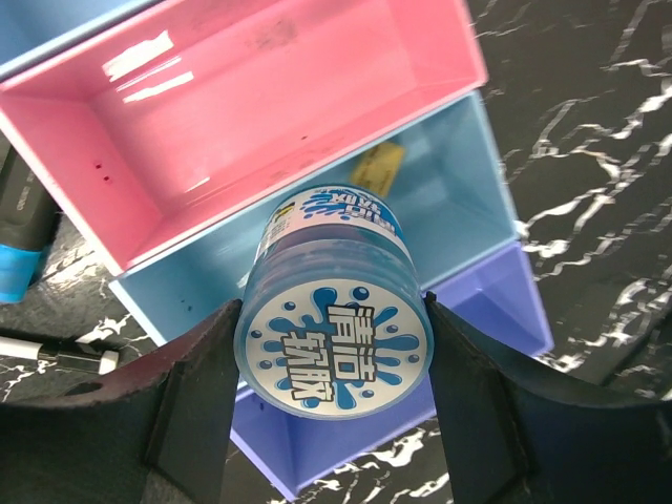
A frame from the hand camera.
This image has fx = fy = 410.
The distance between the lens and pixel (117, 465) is 6.2 centimetres.
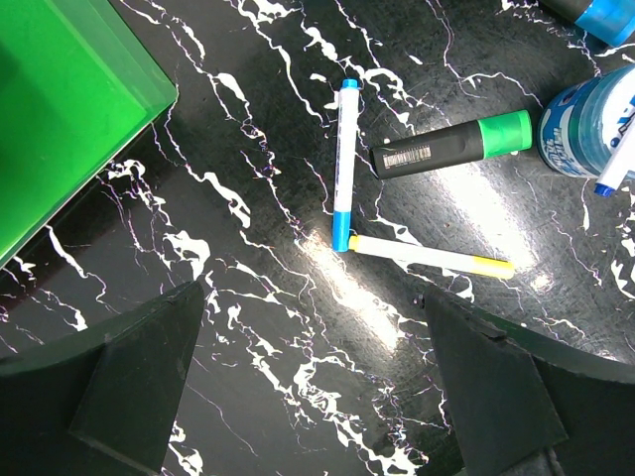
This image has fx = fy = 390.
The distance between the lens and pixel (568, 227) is 28.1 centimetres.
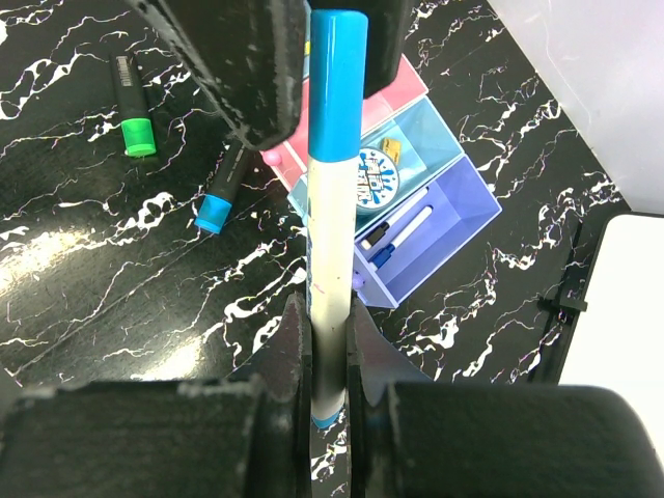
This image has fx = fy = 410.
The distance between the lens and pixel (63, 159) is 38.1 centimetres.
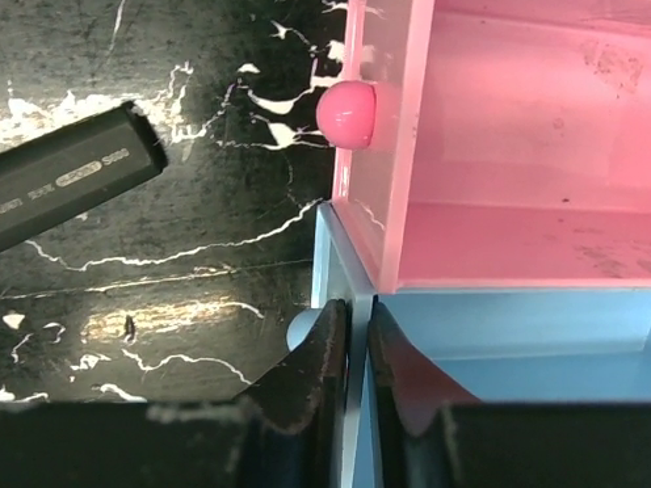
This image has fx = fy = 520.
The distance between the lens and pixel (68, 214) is 17.2 centimetres.
